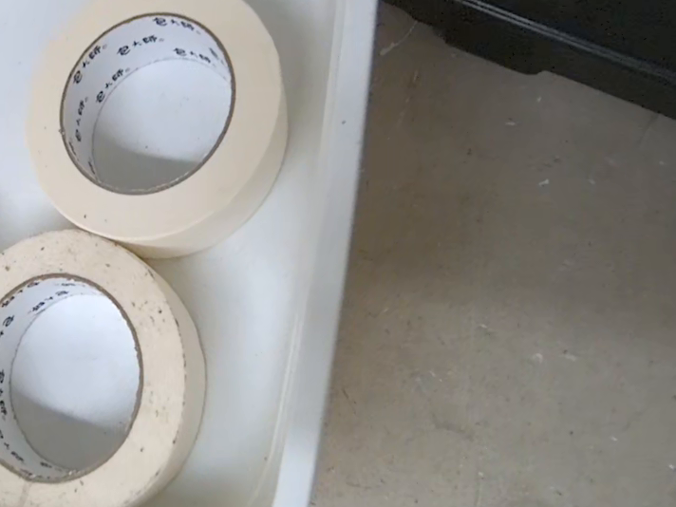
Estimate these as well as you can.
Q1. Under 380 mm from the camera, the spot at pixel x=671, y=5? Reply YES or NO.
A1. YES

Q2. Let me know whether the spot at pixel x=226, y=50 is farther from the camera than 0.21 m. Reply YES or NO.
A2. YES

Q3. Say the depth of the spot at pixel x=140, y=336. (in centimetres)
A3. 24.7 cm

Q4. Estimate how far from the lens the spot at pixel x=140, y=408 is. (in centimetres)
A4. 24.1 cm

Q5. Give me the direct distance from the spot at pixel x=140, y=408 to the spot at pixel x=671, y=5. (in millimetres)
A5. 214 mm

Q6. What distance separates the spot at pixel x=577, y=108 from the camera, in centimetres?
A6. 30.8 cm

